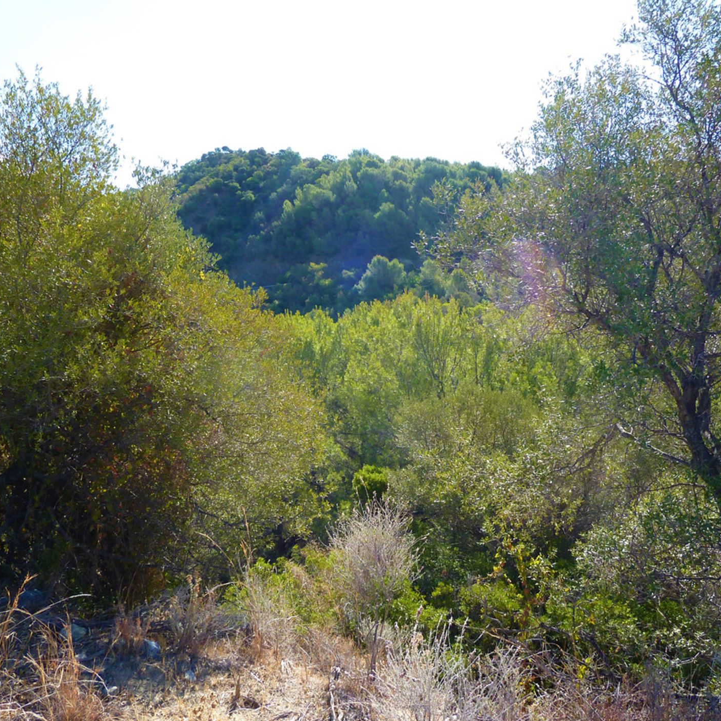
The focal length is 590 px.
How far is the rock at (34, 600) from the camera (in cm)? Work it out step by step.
Endpoints: (17, 601), (46, 601)
Real size ~ 24.9 cm
Apparent size = 46 - 17 = 29 px
Depth = focal length * real size / apparent size = 590 * 24.9 / 29 = 506.6 cm
